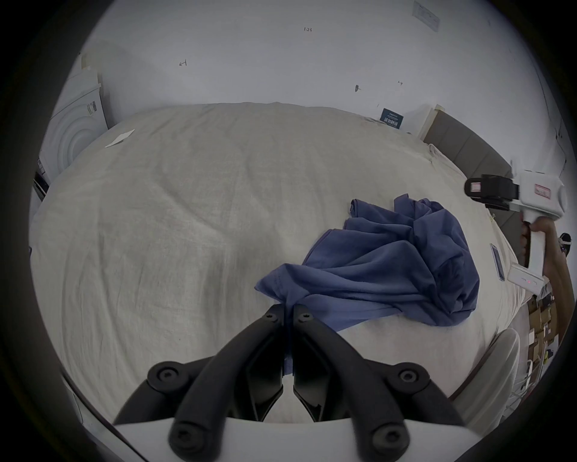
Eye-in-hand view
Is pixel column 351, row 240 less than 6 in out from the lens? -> no
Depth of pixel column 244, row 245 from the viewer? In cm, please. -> 21.4 cm
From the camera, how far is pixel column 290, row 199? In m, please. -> 0.273 m
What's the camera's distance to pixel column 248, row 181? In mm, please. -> 282 mm
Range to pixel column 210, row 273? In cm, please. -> 18.5 cm
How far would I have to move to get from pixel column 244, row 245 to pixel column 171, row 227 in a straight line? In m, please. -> 0.115 m
